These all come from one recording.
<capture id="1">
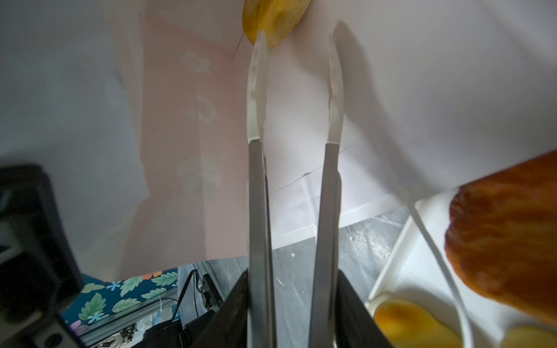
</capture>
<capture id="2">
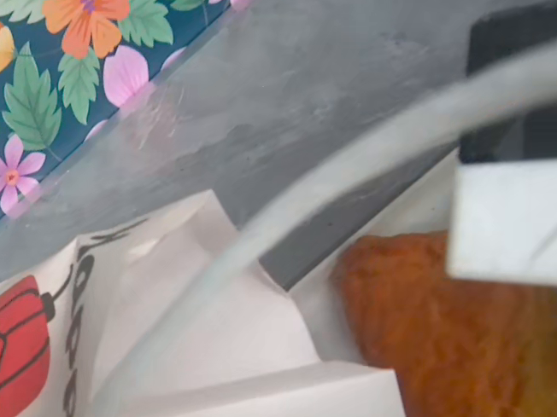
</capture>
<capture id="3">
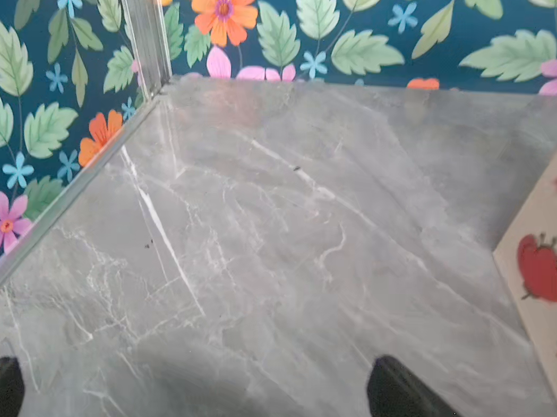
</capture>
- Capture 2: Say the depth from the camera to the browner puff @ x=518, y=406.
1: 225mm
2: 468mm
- 1
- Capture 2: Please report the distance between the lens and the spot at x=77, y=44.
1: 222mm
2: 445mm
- 2
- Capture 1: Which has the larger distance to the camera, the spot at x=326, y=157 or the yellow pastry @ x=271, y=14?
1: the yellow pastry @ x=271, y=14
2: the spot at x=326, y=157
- 1
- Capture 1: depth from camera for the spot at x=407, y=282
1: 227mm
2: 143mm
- 2
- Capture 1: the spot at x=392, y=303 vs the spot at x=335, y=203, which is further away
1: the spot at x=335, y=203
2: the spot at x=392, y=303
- 2
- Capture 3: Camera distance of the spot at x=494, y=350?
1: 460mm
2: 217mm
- 2
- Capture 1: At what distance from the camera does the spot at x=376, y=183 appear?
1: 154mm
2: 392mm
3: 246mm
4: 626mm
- 1
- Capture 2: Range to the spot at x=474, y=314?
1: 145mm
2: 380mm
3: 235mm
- 3
